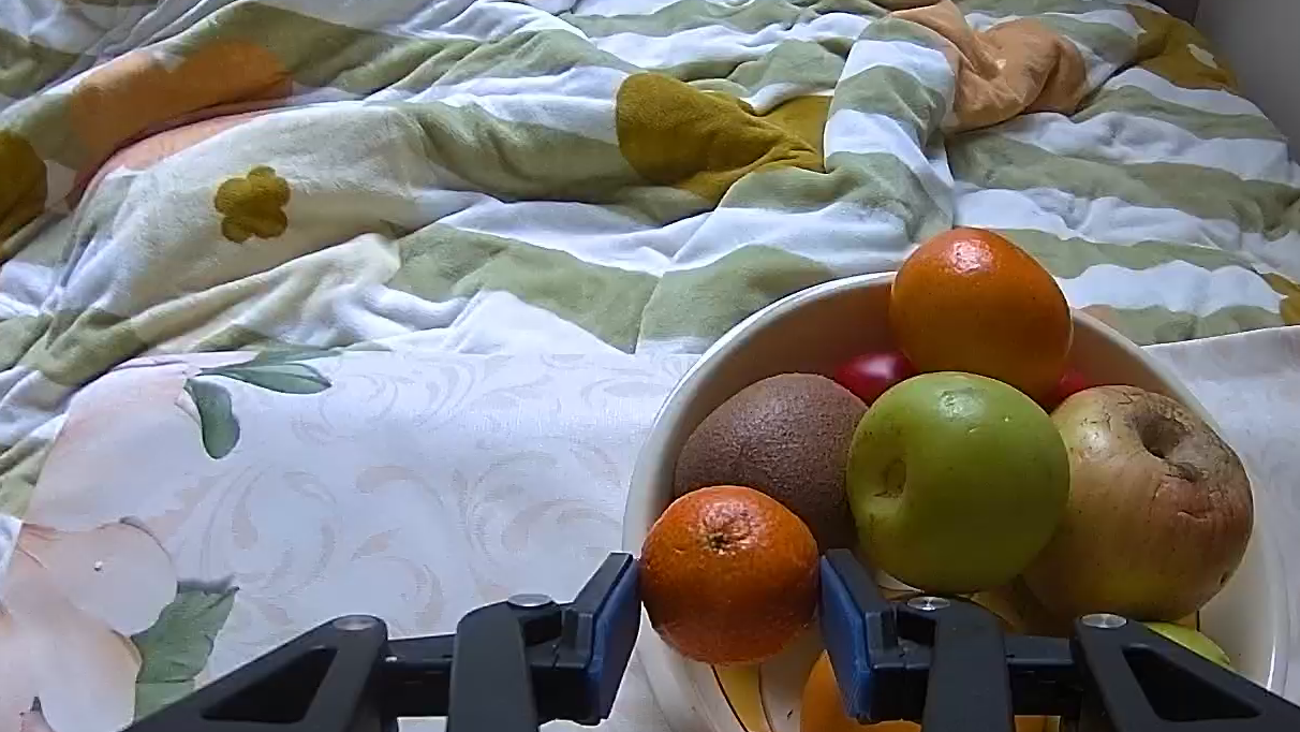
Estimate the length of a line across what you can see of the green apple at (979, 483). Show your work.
True size ≈ 5.2 cm
Edge pixels: (846, 483), (1068, 483)
Size in the image = 1068 − 846 = 222 px
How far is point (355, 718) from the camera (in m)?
0.08
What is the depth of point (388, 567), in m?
0.22
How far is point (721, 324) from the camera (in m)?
0.46
